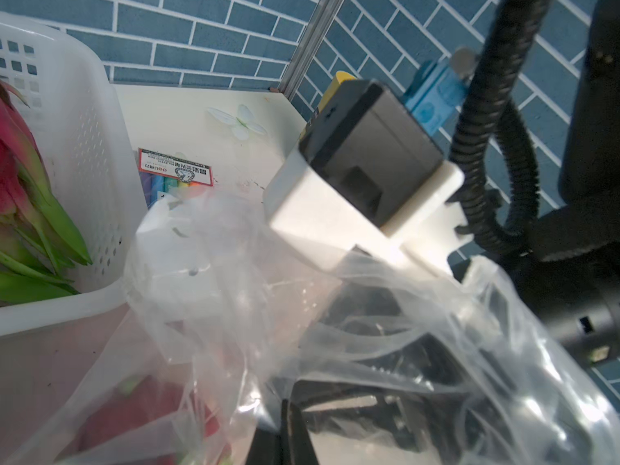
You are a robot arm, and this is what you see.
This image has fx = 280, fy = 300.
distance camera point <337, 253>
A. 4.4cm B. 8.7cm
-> B.
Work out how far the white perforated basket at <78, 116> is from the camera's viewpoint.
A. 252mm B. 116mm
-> A.
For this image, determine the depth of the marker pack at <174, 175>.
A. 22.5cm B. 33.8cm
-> B.
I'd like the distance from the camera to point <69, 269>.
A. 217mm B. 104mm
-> A.
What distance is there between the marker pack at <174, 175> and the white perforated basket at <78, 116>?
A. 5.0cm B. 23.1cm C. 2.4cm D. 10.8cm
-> D.
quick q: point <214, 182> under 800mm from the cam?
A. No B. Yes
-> B.
